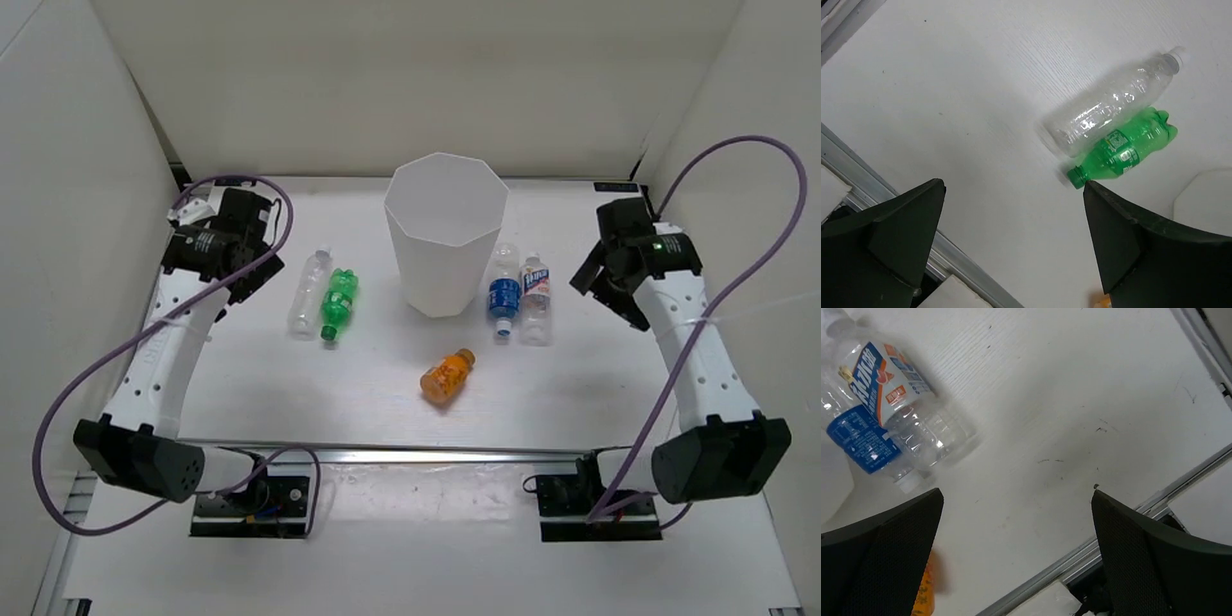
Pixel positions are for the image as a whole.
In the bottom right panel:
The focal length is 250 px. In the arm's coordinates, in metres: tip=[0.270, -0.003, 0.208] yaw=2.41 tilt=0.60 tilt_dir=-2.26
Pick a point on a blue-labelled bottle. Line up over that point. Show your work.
Blue-labelled bottle: at (859, 439)
Where the gripper would land: (1026, 437)
Error right in the image ≈ -0.184 m
Error up in the image ≈ 0.006 m
Image right, in the arm's axes = (cos(yaw), sin(yaw)) = (cos(2.41), sin(2.41)) = (-0.744, 0.668)
Image up, in the arm's axes = (-sin(yaw), cos(yaw)) = (-0.668, -0.744)
Move = error right * image right + error up * image up = -0.184 * (-0.744, 0.668) + 0.006 * (-0.668, -0.744) = (0.133, -0.127) m
Goal = tip + move = (0.270, -0.003) + (0.133, -0.127) = (0.403, -0.130) m
Distance to move = sqrt(0.133^2 + (-0.127)^2) = 0.184 m
Lined up before the move (within 0.02 m)? 0.184 >= 0.02, so no
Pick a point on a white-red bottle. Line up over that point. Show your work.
White-red bottle: at (891, 391)
Where the gripper would land: (1026, 437)
Error right in the image ≈ -0.138 m
Error up in the image ≈ 0.058 m
Image right, in the arm's axes = (cos(yaw), sin(yaw)) = (cos(2.41), sin(2.41)) = (-0.744, 0.668)
Image up, in the arm's axes = (-sin(yaw), cos(yaw)) = (-0.668, -0.744)
Move = error right * image right + error up * image up = -0.138 * (-0.744, 0.668) + 0.058 * (-0.668, -0.744) = (0.064, -0.135) m
Goal = tip + move = (0.270, -0.003) + (0.064, -0.135) = (0.334, -0.138) m
Distance to move = sqrt(0.064^2 + (-0.135)^2) = 0.149 m
Lined up before the move (within 0.02 m)? 0.149 >= 0.02, so no
